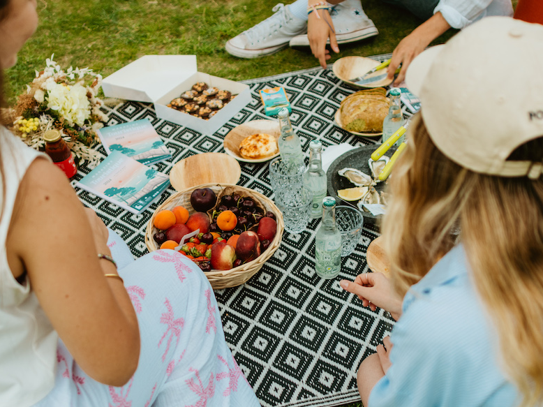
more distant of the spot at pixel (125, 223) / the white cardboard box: The white cardboard box.
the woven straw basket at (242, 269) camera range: 4 feet.
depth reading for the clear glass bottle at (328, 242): 4 feet.
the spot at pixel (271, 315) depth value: 4 feet.
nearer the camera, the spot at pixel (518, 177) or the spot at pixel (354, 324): The spot at pixel (518, 177).
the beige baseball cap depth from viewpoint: 2 feet.
